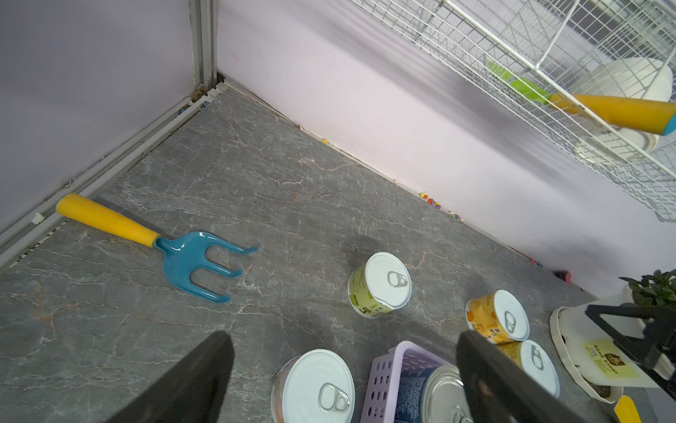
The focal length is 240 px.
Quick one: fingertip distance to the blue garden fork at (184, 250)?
approximately 29 cm

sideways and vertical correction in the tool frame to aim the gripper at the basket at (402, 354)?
right by 7 cm and down by 17 cm

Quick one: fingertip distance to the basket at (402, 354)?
approximately 21 cm

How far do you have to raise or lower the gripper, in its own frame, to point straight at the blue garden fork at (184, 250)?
down by 9 cm

